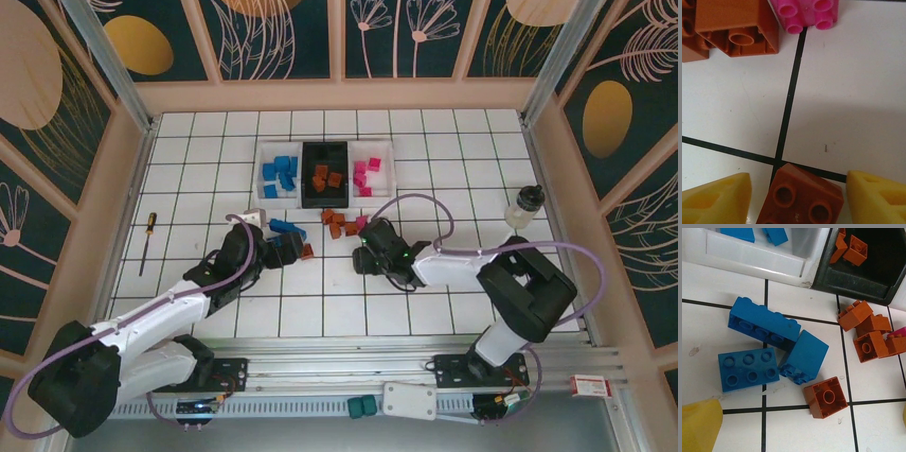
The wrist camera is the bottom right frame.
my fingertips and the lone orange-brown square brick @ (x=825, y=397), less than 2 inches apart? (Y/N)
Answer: N
